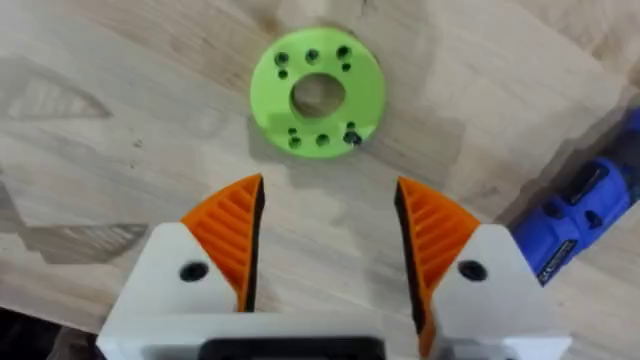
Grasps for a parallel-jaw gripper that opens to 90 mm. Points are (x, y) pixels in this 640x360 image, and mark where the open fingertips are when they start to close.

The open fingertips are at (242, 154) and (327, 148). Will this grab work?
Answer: No

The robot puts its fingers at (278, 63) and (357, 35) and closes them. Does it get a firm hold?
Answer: No

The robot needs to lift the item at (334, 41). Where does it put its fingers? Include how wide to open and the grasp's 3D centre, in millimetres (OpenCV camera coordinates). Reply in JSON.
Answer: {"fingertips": [[250, 119], [374, 133]], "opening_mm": 90, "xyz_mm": [-8, -35, 263]}

